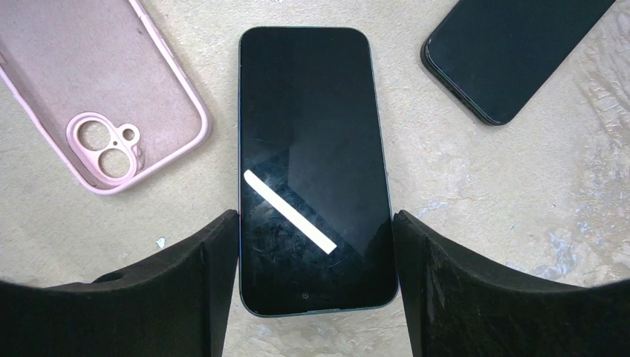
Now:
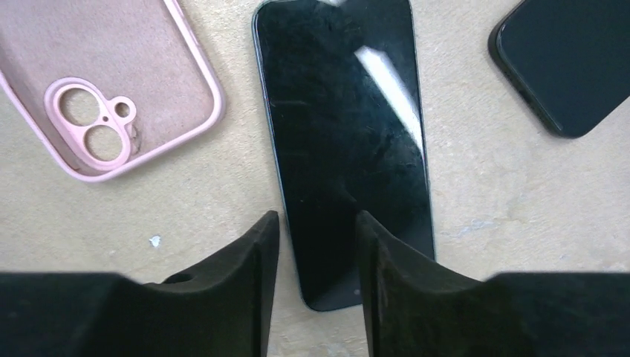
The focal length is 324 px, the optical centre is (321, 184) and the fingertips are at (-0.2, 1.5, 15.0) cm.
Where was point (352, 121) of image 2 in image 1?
[317, 127]
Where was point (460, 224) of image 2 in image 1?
[419, 206]
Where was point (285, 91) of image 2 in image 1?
[258, 109]
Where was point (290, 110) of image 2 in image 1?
[264, 123]
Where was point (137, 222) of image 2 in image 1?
[144, 227]
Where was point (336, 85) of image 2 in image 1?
[299, 100]
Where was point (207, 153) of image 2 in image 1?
[200, 164]
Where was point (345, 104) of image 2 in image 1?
[308, 114]
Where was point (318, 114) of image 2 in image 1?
[287, 123]
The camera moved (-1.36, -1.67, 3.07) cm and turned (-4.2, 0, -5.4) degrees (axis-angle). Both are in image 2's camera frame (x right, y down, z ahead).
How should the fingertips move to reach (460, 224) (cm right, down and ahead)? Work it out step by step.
In image 1: (419, 206)
Lens distortion: small
With the camera's turn undone = (419, 206) rotated by (4.2, 0, 5.4) degrees = (417, 191)
Shift in x = 417 - 460 = -43 px
Pixels from centre = 417 - 321 = 96 px
Depth = (focal length * move right - pixels from centre * move ahead) / shift = (324 * (-1.36) - 96 * 3.07) / (-43) = (-440.64 - 294.72) / (-43) = -735.36 / (-43) = 17.1 cm
Right of the camera = (x - centre x) * depth / focal length = (460 - 321) * 17.1 / 324 = 7.3 cm
Down from the camera = (y - centre y) * depth / focal length = (224 - 184) * 17.1 / 324 = 2.1 cm
From the fingertips = (right, down, depth) - fingertips = (7.3, 2.1, 17.1) - (-0.2, 1.5, 15.0) = (7.5, 0.6, 2.1) cm
Between the fingers? no
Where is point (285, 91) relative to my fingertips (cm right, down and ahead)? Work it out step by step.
In image 1: (258, 109)
Lens distortion: small
With the camera's turn undone = (258, 109) rotated by (4.2, 0, 5.4) degrees = (265, 78)
Shift in x = 265 - 285 = -20 px
Pixels from centre = 265 - 321 = -56 px
Depth = (focal length * move right - pixels from centre * move ahead) / shift = (324 * (-1.36) - (-56) * 3.07) / (-20) = (-440.64 - (-171.92)) / (-20) = -268.72 / (-20) = 13.4 cm
Right of the camera = (x - centre x) * depth / focal length = (285 - 321) * 13.4 / 324 = -1.5 cm
Down from the camera = (y - centre y) * depth / focal length = (91 - 184) * 13.4 / 324 = -3.8 cm
From the fingertips = (right, down, depth) - fingertips = (-1.5, -3.8, 13.4) - (-0.2, 1.5, 15.0) = (-1.3, -5.3, -1.6) cm
Between the fingers? no
